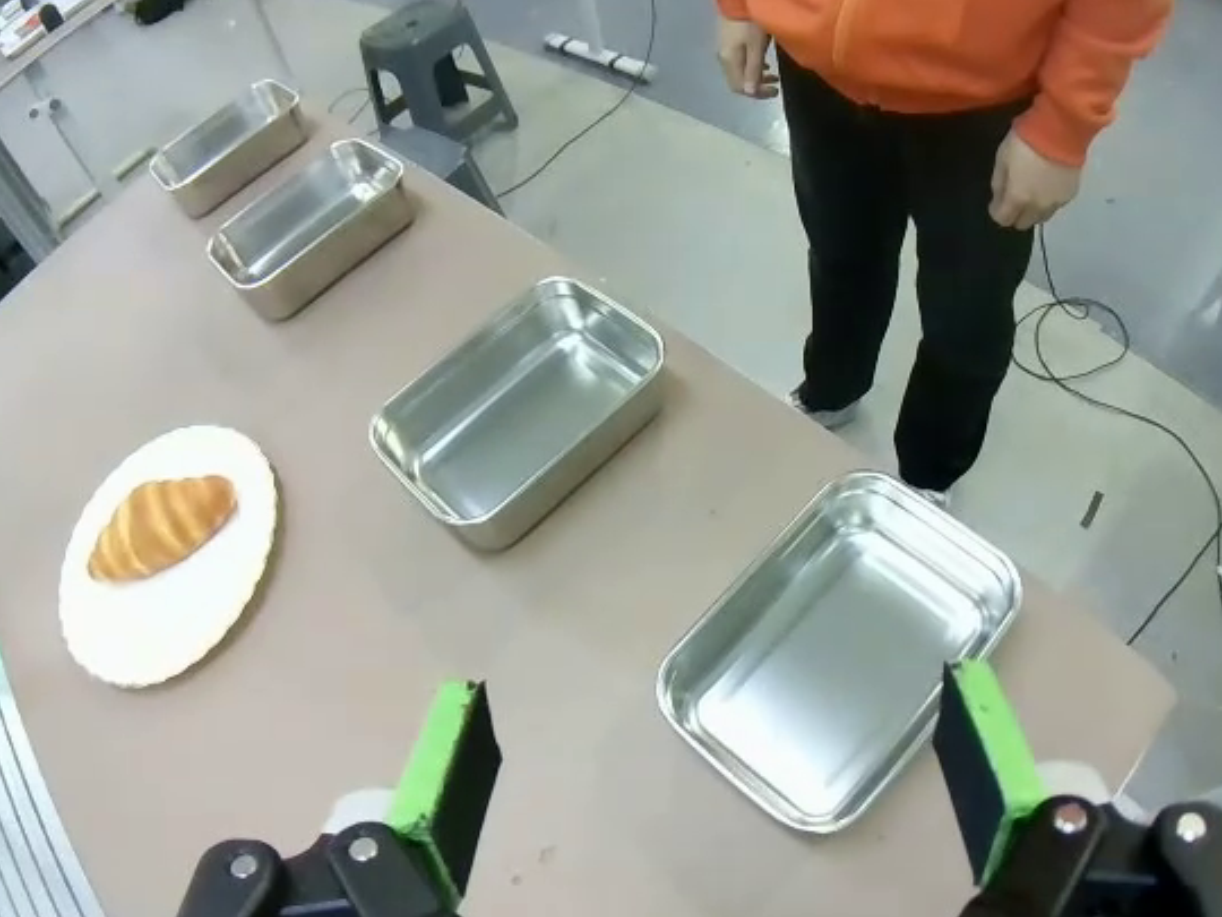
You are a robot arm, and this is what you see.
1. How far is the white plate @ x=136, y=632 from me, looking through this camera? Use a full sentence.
Seen from the camera, the white plate @ x=136, y=632 lies at a depth of 506 millimetres.
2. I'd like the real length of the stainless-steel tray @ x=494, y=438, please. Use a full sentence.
Based on the photo, the length of the stainless-steel tray @ x=494, y=438 is estimated at 190 millimetres.
